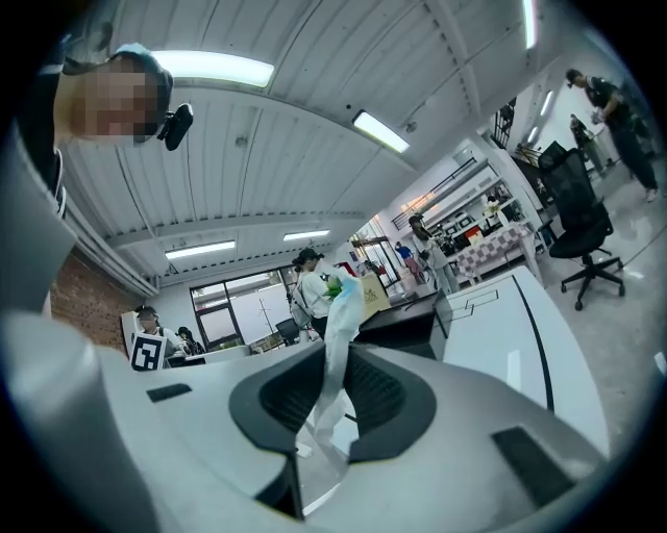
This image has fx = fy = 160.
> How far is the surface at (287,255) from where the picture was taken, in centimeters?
About 488.0 centimeters.
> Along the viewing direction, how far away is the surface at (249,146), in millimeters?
About 1493 millimeters.
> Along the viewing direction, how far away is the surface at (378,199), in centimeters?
About 415.2 centimeters.
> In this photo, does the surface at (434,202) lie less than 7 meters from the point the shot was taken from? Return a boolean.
True
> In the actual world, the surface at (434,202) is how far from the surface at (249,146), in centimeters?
About 345.7 centimeters.
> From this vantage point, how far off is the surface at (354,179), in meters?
About 2.993 meters.
